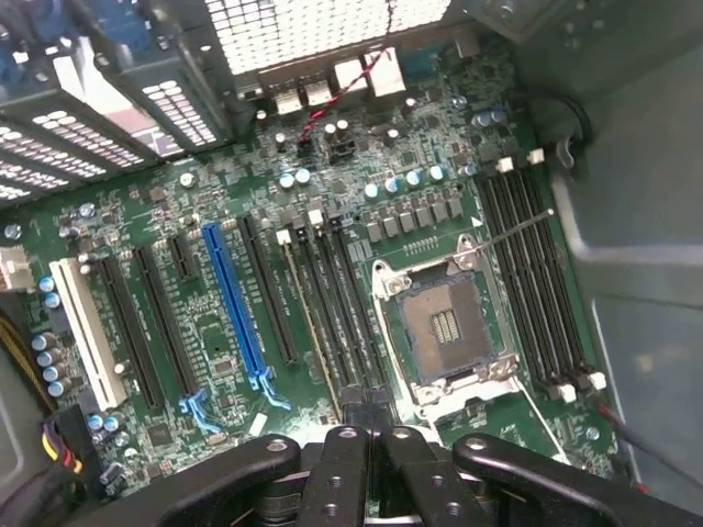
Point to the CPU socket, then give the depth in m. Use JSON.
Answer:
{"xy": [445, 327], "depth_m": 0.268}

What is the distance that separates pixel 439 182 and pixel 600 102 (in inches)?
3.64

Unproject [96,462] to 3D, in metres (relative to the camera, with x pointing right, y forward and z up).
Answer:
(-0.145, 0.244, -0.111)

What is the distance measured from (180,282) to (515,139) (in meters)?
0.22

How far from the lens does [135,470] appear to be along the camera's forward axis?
9.95 inches

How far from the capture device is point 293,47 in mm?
207

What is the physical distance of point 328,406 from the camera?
10.36 inches

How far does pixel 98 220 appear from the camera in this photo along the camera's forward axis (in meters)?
0.25

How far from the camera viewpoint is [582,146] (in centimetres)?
24.1

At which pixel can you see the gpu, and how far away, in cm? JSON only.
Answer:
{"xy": [313, 329], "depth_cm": 25.9}

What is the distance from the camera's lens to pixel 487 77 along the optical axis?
0.27 m

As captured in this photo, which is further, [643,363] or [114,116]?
[643,363]

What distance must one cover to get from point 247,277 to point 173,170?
7.5 centimetres

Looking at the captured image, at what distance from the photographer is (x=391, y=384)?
26.5 centimetres

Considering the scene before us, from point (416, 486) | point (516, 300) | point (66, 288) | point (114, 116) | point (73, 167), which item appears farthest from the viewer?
point (516, 300)

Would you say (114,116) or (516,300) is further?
(516,300)

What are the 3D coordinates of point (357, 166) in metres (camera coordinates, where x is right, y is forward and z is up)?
(0.004, 0.261, 0.062)

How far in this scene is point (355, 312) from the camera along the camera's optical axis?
0.26m

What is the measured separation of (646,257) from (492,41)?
158 mm
